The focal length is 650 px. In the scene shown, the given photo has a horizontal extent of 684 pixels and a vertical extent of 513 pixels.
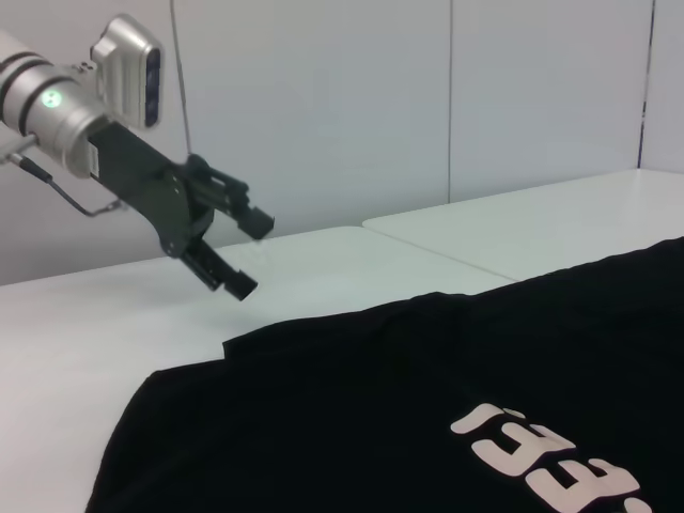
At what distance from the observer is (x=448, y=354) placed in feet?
1.543

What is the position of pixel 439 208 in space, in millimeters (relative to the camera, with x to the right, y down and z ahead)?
(135, -73, 960)

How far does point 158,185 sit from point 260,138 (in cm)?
36.7

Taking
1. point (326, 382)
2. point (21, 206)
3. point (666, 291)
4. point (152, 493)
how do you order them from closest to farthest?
point (152, 493)
point (326, 382)
point (666, 291)
point (21, 206)

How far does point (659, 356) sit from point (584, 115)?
2.356 feet

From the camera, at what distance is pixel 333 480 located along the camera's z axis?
338 mm

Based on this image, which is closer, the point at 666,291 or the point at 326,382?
the point at 326,382

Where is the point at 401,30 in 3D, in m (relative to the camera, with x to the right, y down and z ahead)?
(0.071, -0.308, 0.879)

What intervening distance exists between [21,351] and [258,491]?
11.35 inches

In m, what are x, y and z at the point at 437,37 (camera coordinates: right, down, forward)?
(0.124, -0.308, 0.910)

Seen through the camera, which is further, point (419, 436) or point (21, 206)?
point (21, 206)

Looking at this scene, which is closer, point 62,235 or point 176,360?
point 176,360

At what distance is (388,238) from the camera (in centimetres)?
80.8

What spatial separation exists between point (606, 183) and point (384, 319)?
0.718 meters

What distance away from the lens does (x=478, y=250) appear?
0.740 meters

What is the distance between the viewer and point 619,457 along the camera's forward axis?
355mm

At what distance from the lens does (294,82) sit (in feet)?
2.714

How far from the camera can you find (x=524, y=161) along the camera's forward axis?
1.060m

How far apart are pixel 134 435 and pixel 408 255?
41.3 centimetres

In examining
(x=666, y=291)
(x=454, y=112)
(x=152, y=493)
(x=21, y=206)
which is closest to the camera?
(x=152, y=493)

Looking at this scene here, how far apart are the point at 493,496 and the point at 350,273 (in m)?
0.378

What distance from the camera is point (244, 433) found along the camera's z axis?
0.382 m

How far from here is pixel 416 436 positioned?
0.374 metres
